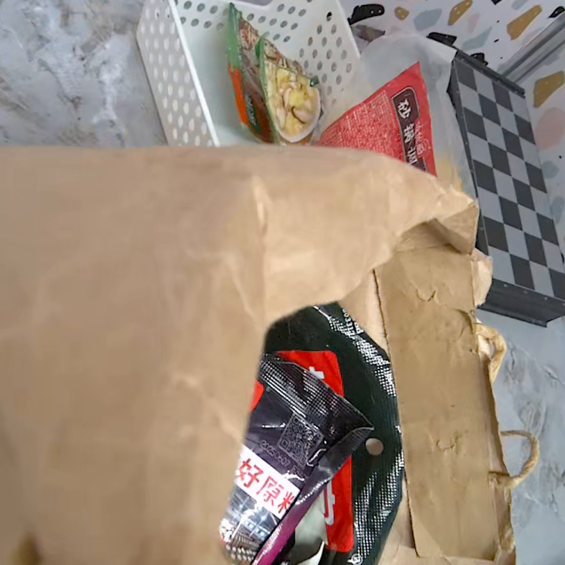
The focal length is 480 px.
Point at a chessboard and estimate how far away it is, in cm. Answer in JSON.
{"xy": [518, 238], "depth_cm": 64.4}
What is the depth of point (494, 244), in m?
0.609
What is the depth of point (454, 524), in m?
0.235
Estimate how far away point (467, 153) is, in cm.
63.5
